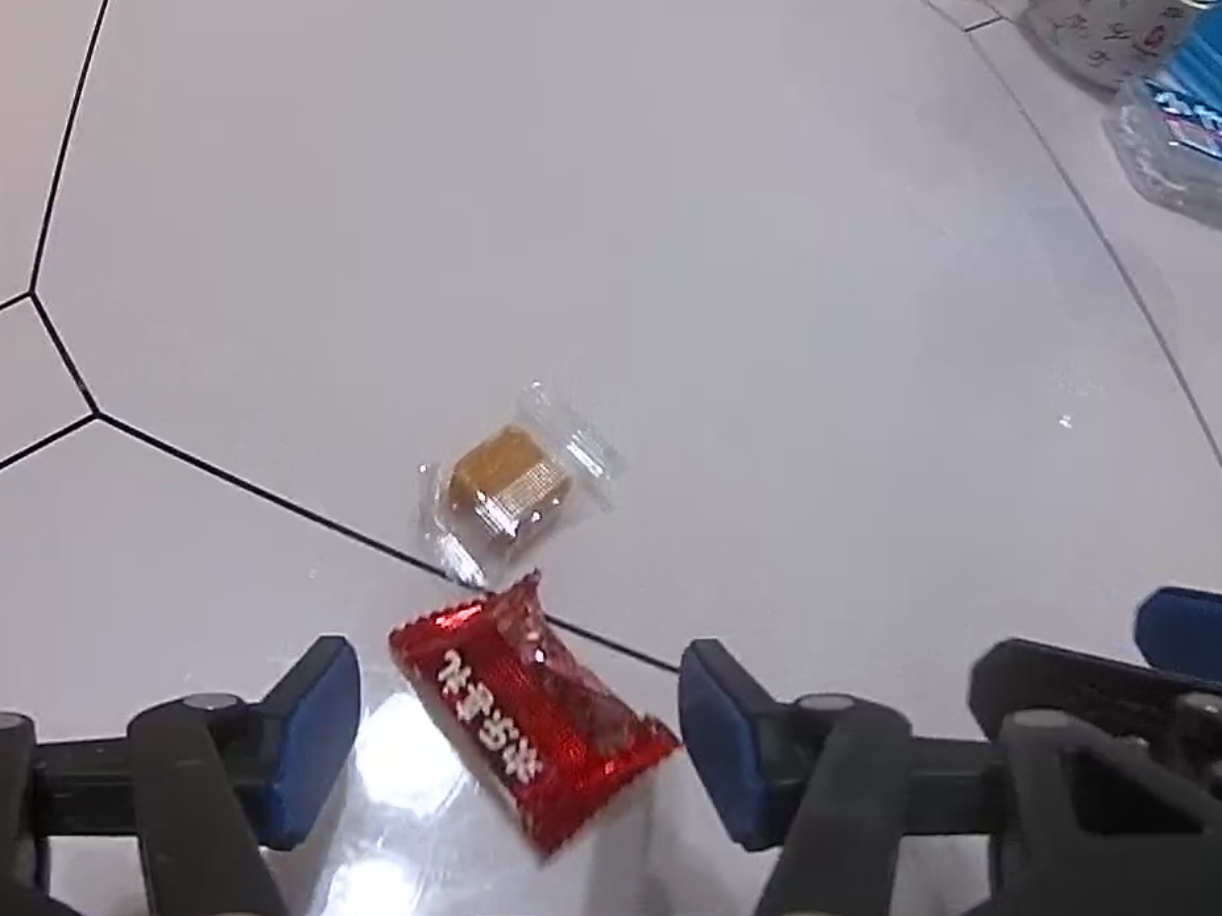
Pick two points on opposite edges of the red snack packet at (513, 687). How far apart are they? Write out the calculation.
Physical size ~ 5.1 cm
Edges: (445, 608), (611, 802)
Size in the image = sqrt((611 - 445)**2 + (802 - 608)**2) = 255 px
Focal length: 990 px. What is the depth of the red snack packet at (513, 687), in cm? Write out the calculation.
Distance from the camera = focal length * physical size / size in the image = 990 * 5.1 / 255 = 19.8 cm
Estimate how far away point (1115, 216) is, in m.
0.345
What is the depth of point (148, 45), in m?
0.296
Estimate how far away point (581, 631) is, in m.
0.210
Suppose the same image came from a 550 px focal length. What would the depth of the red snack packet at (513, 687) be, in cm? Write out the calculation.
Distance from the camera = focal length * physical size / size in the image = 550 * 5.1 / 255 = 11.0 cm
